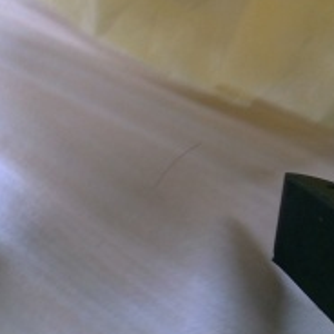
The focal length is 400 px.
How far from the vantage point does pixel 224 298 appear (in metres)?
0.107

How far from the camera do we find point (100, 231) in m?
0.110

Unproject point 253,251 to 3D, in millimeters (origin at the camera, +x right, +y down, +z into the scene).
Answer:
(23, 24, 116)

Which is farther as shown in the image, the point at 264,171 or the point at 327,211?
the point at 264,171

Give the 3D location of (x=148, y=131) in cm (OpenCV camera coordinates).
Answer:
(-0.7, -1.2, 13.0)

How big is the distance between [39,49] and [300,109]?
9.5 cm

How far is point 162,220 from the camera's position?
0.115 meters

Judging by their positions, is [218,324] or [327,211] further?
[218,324]

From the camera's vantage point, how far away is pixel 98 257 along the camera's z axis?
10.6cm

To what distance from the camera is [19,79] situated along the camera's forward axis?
0.132m

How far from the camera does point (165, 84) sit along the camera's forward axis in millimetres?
142

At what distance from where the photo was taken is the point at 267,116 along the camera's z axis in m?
0.142

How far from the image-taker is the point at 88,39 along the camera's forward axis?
5.81 inches

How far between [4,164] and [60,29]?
62 millimetres

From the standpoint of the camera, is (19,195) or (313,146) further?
(313,146)

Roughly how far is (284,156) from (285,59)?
4.1 centimetres

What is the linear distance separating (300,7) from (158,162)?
88 mm
